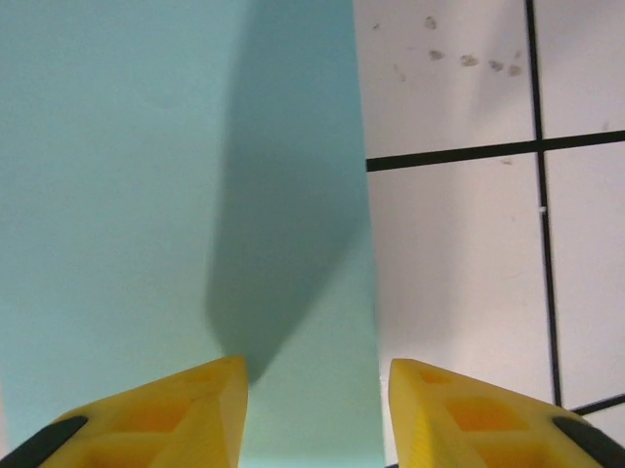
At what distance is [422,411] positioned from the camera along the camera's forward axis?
2.71 inches

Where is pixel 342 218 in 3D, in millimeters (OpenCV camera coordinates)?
(10, -5, 117)

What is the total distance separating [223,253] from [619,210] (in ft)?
0.470

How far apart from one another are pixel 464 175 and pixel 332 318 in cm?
6.3

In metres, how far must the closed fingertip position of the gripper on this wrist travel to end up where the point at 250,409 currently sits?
0.033

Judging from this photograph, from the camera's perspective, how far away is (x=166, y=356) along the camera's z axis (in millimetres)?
109

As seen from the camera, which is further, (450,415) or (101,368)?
(101,368)

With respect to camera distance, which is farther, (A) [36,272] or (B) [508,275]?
(B) [508,275]

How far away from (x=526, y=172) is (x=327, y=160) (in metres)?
0.071

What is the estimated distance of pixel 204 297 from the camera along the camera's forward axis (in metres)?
0.110

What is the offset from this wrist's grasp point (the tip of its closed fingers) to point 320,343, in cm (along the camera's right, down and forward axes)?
(0.2, -0.1, 2.5)

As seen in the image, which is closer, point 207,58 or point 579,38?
point 207,58

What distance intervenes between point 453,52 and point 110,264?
121mm

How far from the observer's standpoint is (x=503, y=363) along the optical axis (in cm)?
13.4

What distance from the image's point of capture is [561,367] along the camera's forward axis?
0.140 meters

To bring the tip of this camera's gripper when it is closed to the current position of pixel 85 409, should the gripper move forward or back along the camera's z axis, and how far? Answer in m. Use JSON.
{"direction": "back", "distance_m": 0.027}

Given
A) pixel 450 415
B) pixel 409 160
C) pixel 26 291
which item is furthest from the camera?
pixel 409 160

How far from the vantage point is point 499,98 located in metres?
0.127

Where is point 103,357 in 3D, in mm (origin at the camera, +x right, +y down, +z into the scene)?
(-57, 33, 105)

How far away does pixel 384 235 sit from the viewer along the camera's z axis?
12.1 centimetres

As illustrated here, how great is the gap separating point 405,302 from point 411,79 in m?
0.070

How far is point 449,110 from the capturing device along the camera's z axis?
0.403ft

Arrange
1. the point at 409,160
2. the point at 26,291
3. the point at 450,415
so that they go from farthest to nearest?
the point at 409,160
the point at 26,291
the point at 450,415

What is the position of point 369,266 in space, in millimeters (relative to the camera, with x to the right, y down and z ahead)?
(18, 9, 120)

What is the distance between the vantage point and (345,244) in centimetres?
11.8

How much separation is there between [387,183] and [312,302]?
0.043 meters

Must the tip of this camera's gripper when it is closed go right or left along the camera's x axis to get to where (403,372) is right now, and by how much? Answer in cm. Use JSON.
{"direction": "right", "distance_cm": 1.8}
